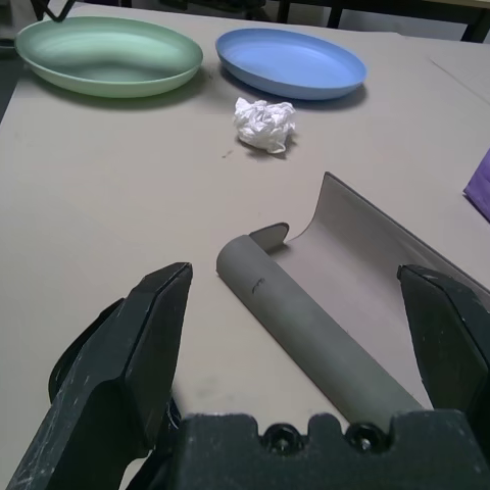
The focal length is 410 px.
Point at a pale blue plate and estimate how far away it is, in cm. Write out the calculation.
Position in the image: (286, 63)
Edges: (218, 50), (364, 79)
Span in pixels = sqrt((364 - 218)^2 + (79 - 50)^2) = 149 px
Physical span ≈ 17.9 cm
Depth = focal length * physical span / span in pixels = 410 * 17.9 / 149 = 49.3 cm
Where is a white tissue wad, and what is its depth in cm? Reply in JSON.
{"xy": [263, 125], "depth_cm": 33.8}
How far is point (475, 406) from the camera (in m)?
0.08
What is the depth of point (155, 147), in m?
0.34
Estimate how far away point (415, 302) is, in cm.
11.2
